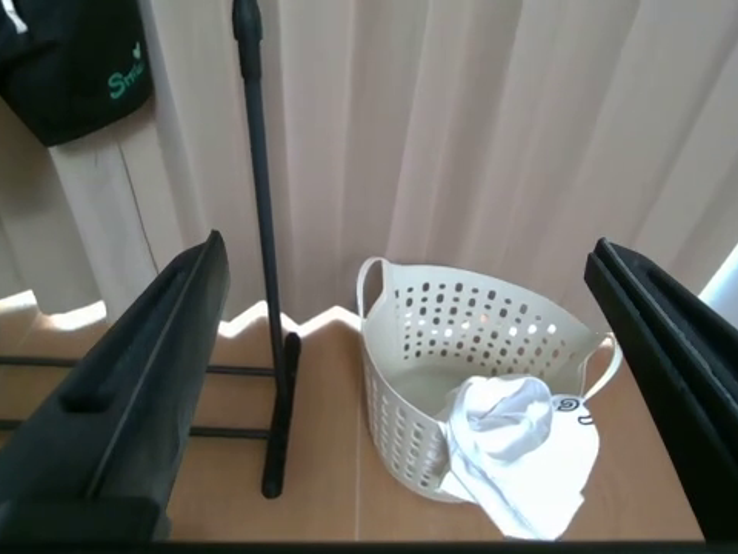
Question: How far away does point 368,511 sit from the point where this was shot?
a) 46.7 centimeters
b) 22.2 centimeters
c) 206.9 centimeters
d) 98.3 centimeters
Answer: d) 98.3 centimeters

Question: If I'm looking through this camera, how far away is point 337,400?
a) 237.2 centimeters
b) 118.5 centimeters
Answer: b) 118.5 centimeters

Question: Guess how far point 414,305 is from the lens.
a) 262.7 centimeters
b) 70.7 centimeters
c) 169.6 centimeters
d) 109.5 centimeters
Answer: d) 109.5 centimeters

